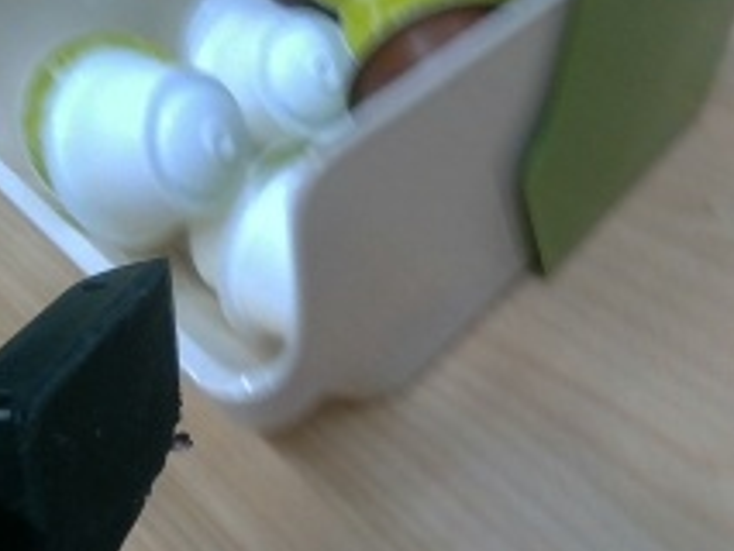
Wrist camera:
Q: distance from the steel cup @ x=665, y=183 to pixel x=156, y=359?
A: Steel cup not found.
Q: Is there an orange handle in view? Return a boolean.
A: False
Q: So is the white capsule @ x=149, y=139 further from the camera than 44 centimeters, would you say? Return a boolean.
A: False
